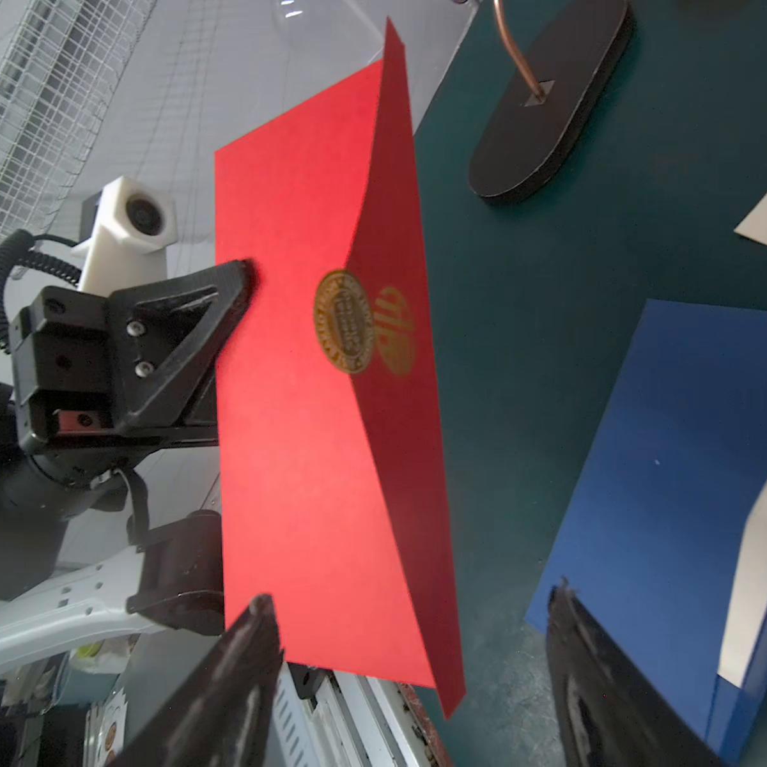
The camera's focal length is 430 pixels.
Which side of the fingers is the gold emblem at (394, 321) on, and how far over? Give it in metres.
From here, 0.004 metres to the left.
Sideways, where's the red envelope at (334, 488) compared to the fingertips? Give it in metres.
Probably 0.025 metres to the left.
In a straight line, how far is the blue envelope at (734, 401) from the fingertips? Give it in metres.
Something like 0.240 metres.
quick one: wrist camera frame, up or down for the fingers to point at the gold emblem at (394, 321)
Up, as the camera sees it.
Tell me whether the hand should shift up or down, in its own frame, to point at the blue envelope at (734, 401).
Move down.
